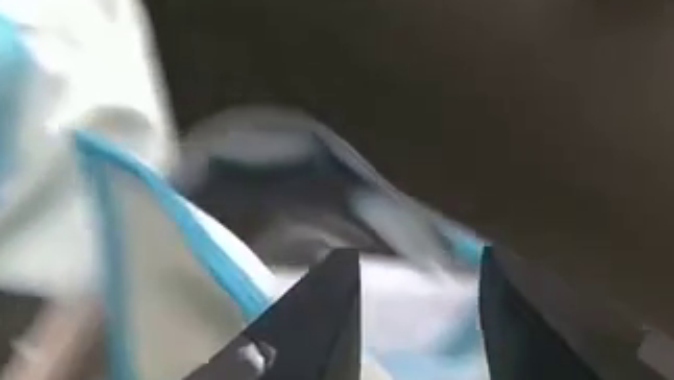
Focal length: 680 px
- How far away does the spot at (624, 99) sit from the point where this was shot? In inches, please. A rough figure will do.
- Somewhere near 12 inches.
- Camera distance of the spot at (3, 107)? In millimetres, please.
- The spot at (3, 107) sits about 272 millimetres away.
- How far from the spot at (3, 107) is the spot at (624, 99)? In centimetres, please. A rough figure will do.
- Estimated: 27 centimetres.
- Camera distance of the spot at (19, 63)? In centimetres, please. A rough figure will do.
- Around 26 centimetres.
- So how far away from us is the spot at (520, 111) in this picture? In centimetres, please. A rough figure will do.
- I'd estimate 31 centimetres.
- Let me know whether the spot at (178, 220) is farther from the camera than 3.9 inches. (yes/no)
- yes
